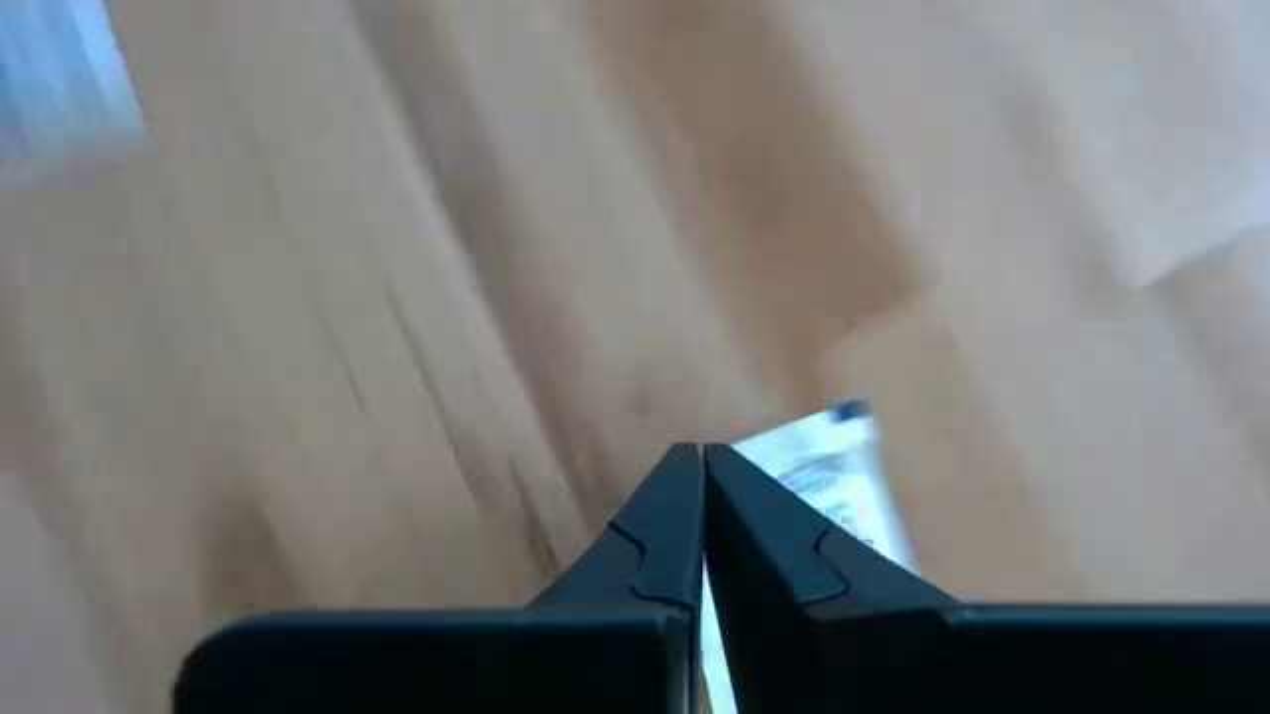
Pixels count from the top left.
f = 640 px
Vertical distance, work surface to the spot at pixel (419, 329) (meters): 0.000
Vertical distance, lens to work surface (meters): 0.136
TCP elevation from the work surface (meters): 0.026
